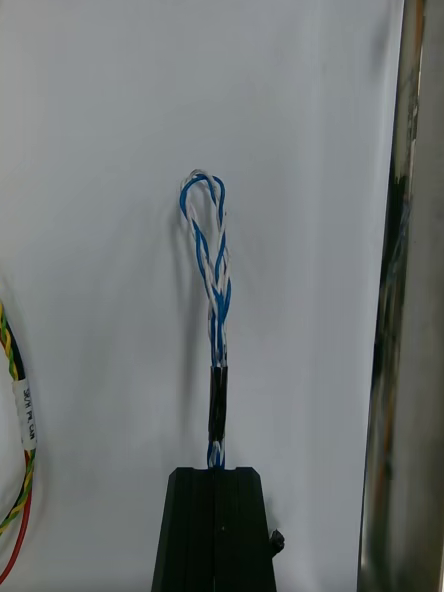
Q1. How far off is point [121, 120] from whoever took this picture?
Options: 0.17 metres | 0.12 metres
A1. 0.12 metres

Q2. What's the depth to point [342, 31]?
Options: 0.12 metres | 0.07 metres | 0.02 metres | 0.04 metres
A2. 0.12 metres

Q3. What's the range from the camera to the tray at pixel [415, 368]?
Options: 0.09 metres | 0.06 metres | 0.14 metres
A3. 0.14 metres

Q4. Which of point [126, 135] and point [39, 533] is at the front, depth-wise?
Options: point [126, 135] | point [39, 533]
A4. point [126, 135]

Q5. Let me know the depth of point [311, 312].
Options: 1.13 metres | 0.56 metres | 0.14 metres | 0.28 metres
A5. 0.14 metres

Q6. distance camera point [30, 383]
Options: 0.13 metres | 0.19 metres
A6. 0.13 metres

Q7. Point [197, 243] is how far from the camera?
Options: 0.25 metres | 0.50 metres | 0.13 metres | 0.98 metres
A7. 0.13 metres

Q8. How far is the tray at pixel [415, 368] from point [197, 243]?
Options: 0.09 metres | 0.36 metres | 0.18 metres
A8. 0.09 metres

